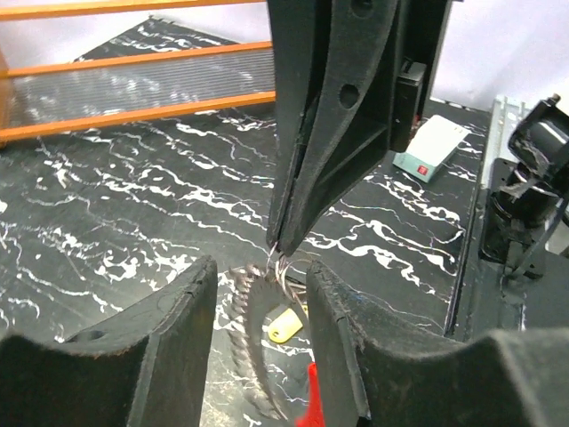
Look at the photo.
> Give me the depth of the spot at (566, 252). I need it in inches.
18.8 inches
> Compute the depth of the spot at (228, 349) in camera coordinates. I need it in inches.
13.9 inches
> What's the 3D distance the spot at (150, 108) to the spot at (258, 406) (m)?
0.462 metres
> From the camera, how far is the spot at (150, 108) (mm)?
588 millimetres
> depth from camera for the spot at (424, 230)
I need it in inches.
18.8 inches
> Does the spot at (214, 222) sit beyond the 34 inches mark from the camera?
no
